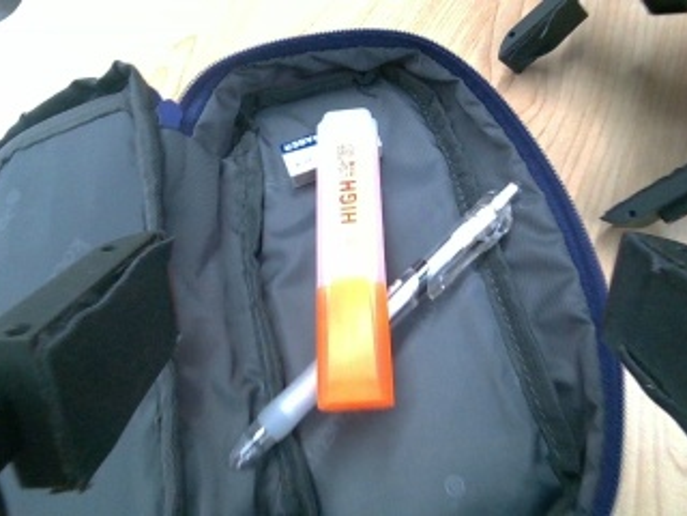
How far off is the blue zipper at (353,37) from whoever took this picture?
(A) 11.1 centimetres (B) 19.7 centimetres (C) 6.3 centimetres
(B)
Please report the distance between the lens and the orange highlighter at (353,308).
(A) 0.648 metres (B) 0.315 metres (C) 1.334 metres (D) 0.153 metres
(D)
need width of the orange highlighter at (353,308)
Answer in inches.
0.9 inches
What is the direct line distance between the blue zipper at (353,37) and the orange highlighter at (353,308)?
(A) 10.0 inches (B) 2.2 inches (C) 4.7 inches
(C)
